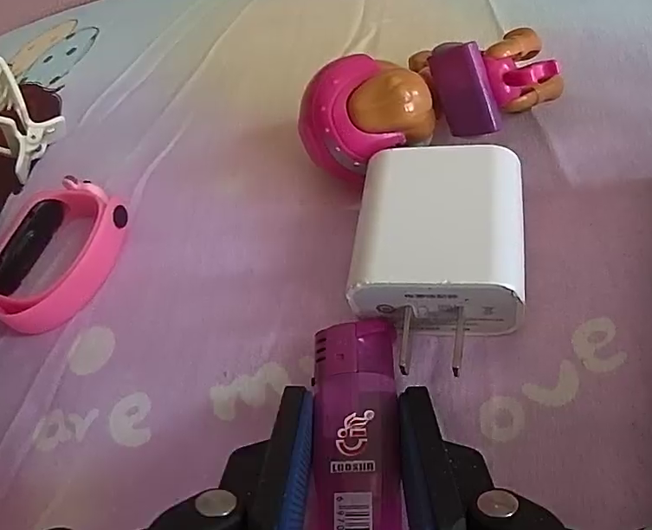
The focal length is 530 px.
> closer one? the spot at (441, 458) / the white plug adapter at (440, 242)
the spot at (441, 458)
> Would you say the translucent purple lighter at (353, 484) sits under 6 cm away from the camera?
no
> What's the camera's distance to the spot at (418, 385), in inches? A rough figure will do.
5 in
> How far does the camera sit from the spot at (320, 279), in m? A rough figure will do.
0.15 m
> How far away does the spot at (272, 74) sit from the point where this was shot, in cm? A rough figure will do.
21 cm
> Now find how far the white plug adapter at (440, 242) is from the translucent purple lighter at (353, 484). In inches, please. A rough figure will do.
2 in
